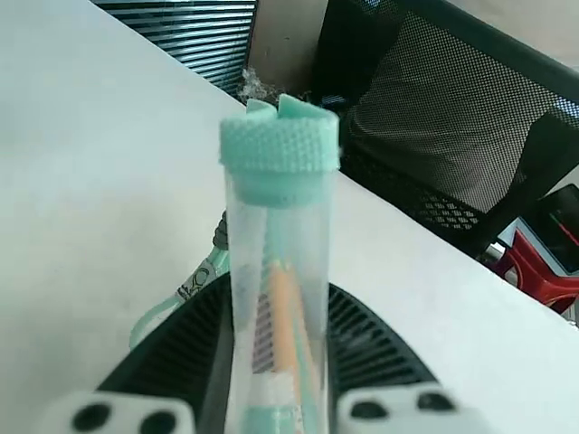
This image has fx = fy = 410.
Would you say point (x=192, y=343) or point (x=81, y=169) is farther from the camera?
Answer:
point (x=81, y=169)
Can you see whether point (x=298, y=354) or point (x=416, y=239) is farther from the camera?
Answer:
point (x=416, y=239)
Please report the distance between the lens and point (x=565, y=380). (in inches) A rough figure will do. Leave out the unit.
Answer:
16
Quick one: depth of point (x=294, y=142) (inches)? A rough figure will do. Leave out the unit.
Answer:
4
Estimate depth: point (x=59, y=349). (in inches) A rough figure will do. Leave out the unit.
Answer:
11
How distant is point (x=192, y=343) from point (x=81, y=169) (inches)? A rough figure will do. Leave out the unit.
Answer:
15
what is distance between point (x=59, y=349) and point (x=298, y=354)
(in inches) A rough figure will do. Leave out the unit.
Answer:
9
